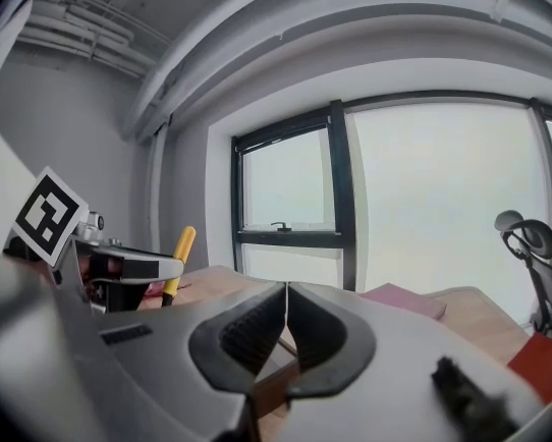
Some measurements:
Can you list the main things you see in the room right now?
Windows, pipes, a wooden-topped table, a black-and-white marker, a yellow-handled object
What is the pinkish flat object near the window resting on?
The wooden-looking tabletop
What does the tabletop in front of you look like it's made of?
It looks like light-coloured wood or a wood-effect board.
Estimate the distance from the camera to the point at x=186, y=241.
194 millimetres
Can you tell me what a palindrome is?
A palindrome is a word or phrase that reads the same forwards and backwards, such as 'level'.
